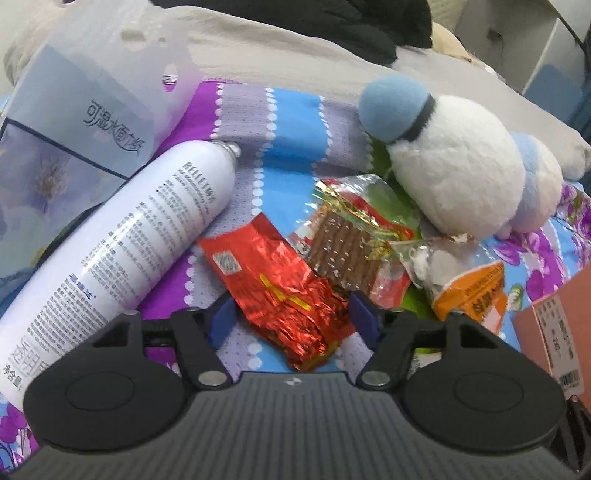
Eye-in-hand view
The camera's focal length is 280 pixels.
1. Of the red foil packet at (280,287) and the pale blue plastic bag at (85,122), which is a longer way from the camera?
red foil packet
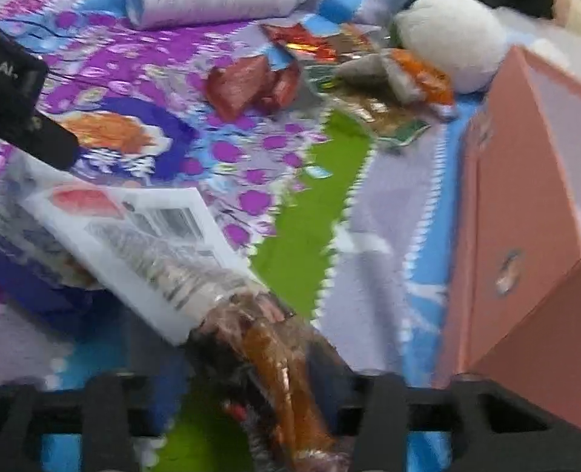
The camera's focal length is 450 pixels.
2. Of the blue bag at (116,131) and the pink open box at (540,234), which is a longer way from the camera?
blue bag
